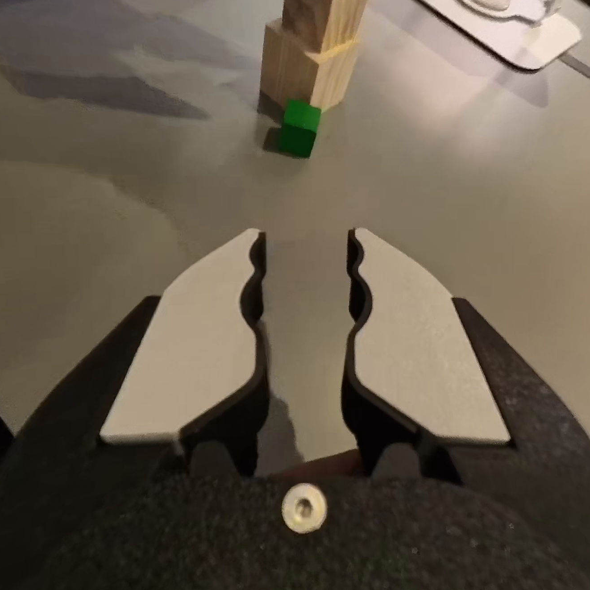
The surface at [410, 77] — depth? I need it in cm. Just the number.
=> 31.3
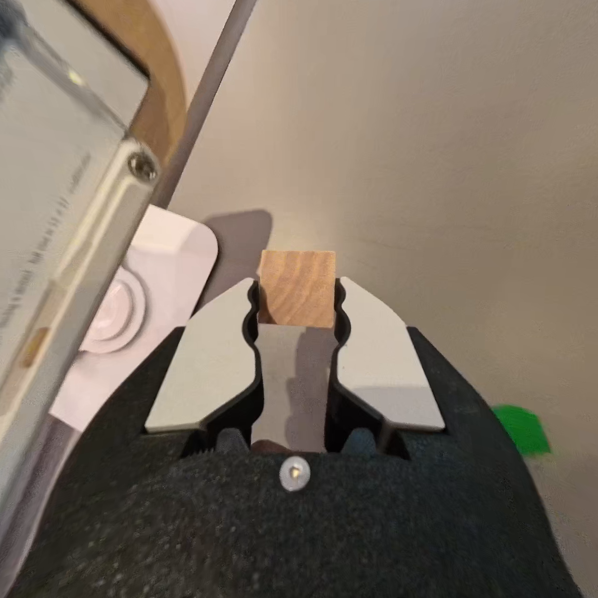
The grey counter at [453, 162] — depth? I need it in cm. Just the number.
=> 22.8
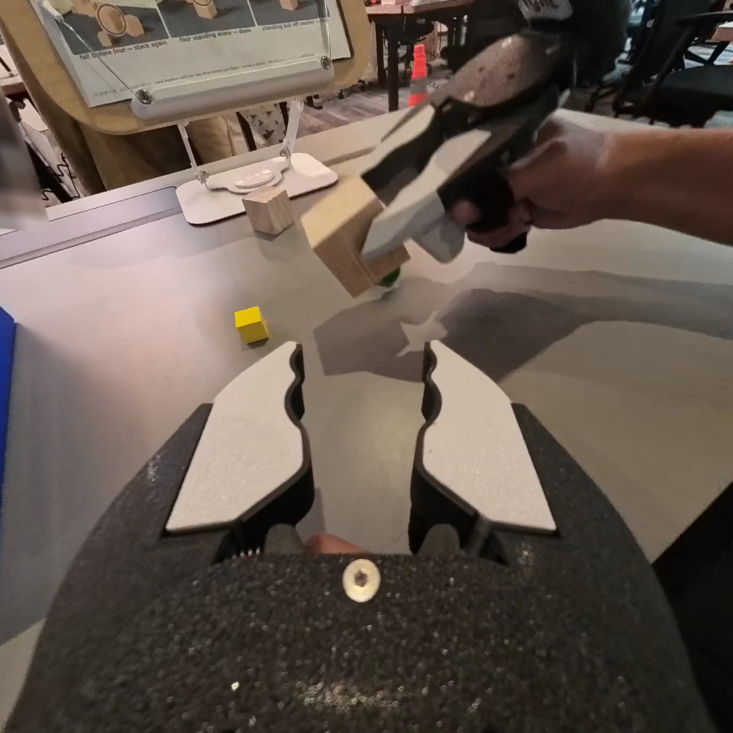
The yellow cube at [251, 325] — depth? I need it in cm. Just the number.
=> 25.1
